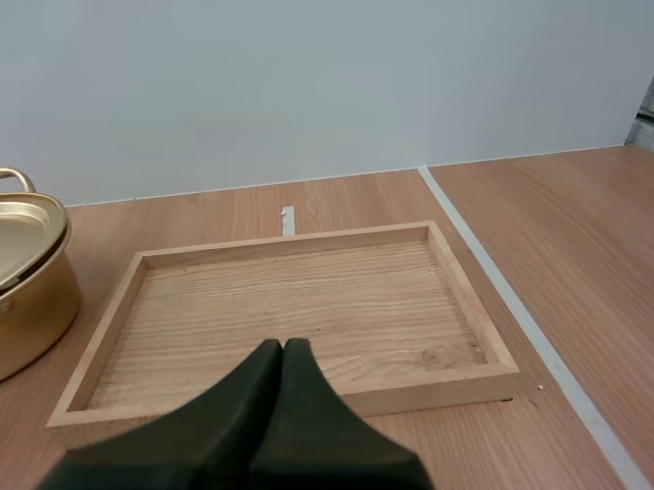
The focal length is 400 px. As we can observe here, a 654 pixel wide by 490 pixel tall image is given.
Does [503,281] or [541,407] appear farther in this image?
[503,281]

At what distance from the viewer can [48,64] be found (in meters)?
0.37

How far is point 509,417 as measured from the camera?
221mm

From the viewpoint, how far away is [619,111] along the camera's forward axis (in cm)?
45.9

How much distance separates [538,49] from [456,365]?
351mm

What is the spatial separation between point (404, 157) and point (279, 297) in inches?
10.03

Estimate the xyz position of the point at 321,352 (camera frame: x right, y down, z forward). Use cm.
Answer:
(-0.5, 6.7, 25.7)

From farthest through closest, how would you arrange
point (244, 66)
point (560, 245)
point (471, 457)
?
point (244, 66)
point (560, 245)
point (471, 457)

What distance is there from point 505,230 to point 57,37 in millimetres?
448

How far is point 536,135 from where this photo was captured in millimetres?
468

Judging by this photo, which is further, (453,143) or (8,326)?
(453,143)

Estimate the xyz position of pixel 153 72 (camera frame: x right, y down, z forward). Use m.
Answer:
(-0.173, -0.173, 0.386)

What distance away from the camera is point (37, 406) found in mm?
249

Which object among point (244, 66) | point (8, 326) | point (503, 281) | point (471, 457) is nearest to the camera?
point (471, 457)

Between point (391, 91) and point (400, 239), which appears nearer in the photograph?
point (400, 239)

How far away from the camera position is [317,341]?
0.872ft

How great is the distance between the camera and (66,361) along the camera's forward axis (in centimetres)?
27.7

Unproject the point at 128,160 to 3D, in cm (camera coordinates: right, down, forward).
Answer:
(-22.5, -9.9, 43.9)

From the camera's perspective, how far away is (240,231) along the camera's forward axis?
15.68 inches

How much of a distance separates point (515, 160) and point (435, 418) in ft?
1.19

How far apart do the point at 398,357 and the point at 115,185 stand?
38.4cm

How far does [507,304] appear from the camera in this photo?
0.948 ft

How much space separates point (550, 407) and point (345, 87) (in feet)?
1.11
